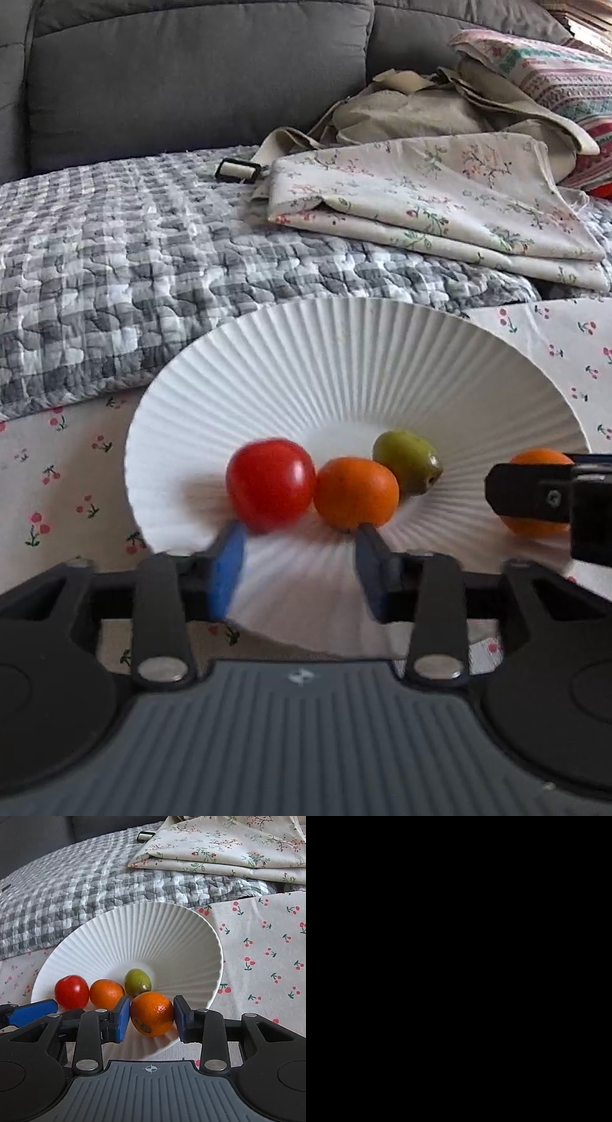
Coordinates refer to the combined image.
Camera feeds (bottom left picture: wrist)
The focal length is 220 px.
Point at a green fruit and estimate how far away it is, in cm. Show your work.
Position in the image: (137, 981)
Endpoints: (124, 986), (149, 976)
Size in pixels = sqrt((149 - 124)^2 + (986 - 976)^2) = 27 px
Physical size: about 2.8 cm
Depth = focal length * physical size / size in pixels = 220 * 2.8 / 27 = 22.8 cm
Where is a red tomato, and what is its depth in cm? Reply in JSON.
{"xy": [72, 991], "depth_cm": 20.1}
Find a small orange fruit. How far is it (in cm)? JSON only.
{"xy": [106, 993], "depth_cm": 20.9}
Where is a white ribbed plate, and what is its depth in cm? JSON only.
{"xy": [151, 927], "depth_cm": 27.6}
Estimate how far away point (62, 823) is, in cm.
71.6
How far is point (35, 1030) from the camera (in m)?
0.077
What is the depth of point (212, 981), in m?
0.178
